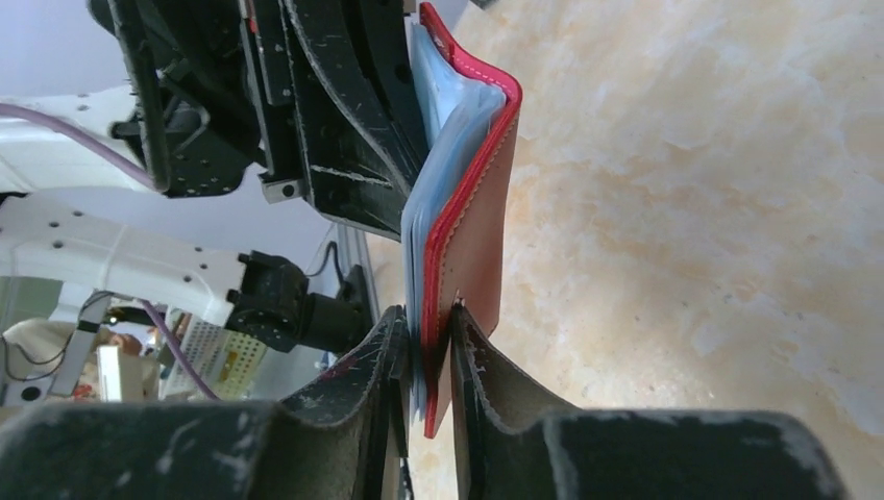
Query: Tell me whether the red cover @ (x=465, y=240) sits left of the fingers. (yes/no)
Result: no
